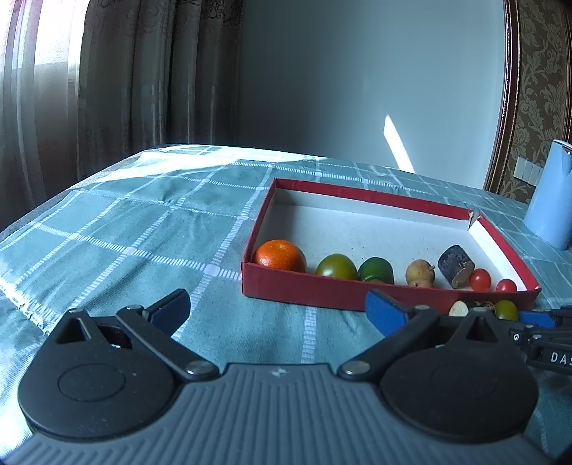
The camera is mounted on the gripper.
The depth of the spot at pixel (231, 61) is 111 centimeters.
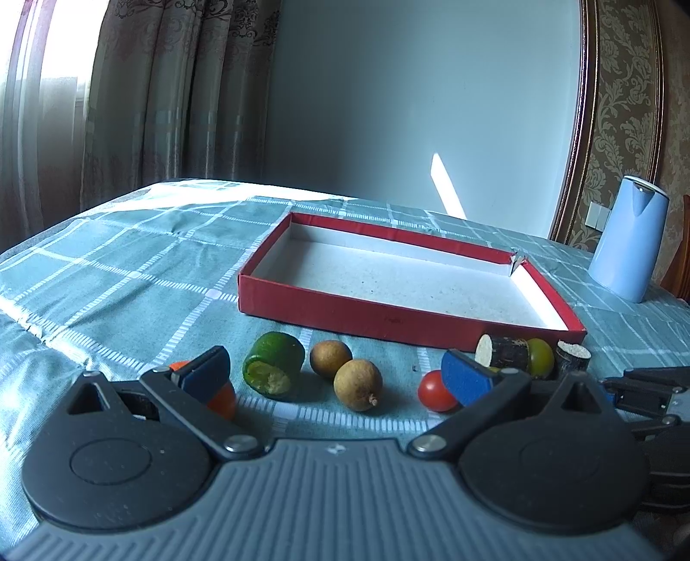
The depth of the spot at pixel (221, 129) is 110 centimeters.
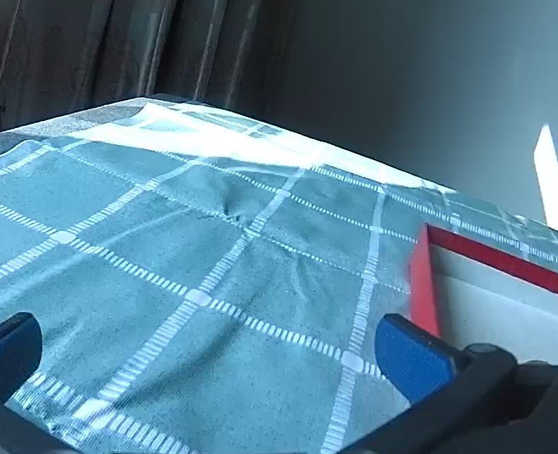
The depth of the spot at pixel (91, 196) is 34 centimeters.
